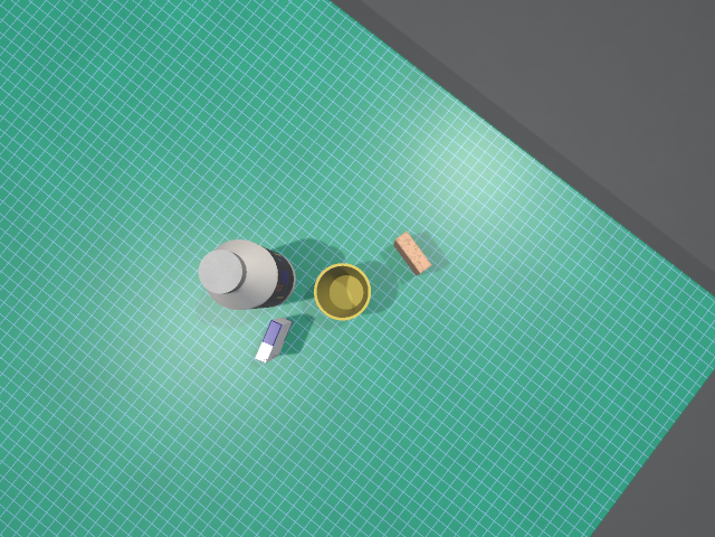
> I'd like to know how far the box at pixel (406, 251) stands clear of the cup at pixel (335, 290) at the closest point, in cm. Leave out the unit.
4.0
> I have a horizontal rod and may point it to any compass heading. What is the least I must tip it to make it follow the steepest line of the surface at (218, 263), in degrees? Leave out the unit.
0
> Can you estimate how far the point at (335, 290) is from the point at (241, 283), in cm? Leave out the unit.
16.7
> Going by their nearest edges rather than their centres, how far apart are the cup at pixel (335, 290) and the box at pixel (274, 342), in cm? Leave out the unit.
3.5
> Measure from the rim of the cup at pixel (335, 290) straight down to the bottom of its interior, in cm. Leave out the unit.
6.3
